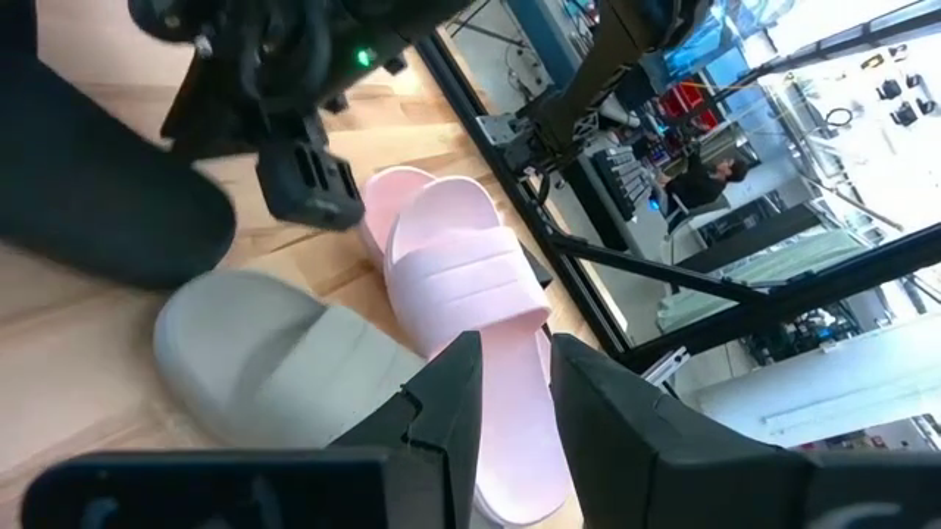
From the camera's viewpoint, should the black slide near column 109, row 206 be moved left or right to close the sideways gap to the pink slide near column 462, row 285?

Right

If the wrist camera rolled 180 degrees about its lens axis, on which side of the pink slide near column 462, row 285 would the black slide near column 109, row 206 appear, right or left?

Right

